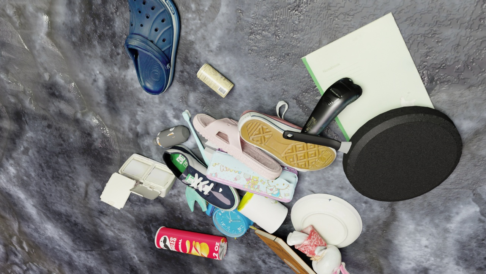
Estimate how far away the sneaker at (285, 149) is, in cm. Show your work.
Edge pixels: (249, 110), (313, 171)
Actual size across the line of sight ≈ 19.5 cm
Apparent size = √((313 - 249)² + (171 - 110)²) = 88 px
Focal length ≈ 350 px
Distance = focal length × actual size / apparent size = 350 × 19.5 / 88 = 77.6 cm
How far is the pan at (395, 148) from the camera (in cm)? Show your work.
Edge pixels: (343, 155), (461, 155)
Actual size across the line of sight ≈ 23.3 cm
Apparent size = 461 - 343 = 118 px
Distance = focal length × actual size / apparent size = 350 × 23.3 / 118 = 69.1 cm
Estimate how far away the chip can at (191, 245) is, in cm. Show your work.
Edge pixels: (155, 237), (226, 249)
Actual size across the line of sight ≈ 22.8 cm
Apparent size = √((226 - 155)² + (249 - 237)²) = 72 px
Distance = focal length × actual size / apparent size = 350 × 22.8 / 72 = 110.8 cm
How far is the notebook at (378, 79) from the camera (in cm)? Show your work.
Edge pixels: (386, 14), (433, 108)
Actual size across the line of sight ≈ 20.9 cm
Apparent size = √((433 - 386)² + (108 - 14)²) = 105 px
Distance = focal length × actual size / apparent size = 350 × 20.9 / 105 = 69.7 cm
